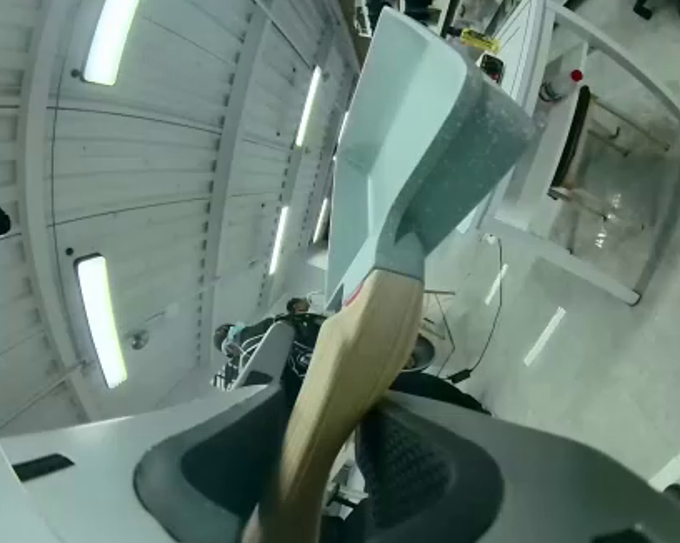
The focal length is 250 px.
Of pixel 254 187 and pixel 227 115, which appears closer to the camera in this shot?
pixel 227 115

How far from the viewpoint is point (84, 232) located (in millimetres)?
1416

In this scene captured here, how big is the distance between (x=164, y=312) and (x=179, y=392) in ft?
6.70

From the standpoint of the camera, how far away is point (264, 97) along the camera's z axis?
3109 mm

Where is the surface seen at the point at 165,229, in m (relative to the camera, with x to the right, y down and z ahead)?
(-1.883, -0.456, 2.346)

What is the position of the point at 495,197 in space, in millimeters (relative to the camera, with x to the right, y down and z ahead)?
(486, -226, 706)

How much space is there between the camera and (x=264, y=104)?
3.18 m

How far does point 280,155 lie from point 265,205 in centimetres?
99.7

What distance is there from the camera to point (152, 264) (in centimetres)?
231.7

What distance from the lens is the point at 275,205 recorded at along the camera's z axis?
5.00 meters

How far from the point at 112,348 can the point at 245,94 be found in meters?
2.96

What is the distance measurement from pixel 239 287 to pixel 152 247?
2495 mm

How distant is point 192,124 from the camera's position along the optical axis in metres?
2.11

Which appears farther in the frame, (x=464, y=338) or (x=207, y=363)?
(x=207, y=363)

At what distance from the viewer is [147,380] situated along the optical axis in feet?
8.94

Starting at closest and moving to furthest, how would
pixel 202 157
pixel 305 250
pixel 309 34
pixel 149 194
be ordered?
pixel 149 194 < pixel 202 157 < pixel 309 34 < pixel 305 250

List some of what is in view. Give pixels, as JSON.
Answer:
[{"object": "wooden handle", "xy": [354, 363]}]

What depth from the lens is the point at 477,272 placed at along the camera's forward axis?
2.57m
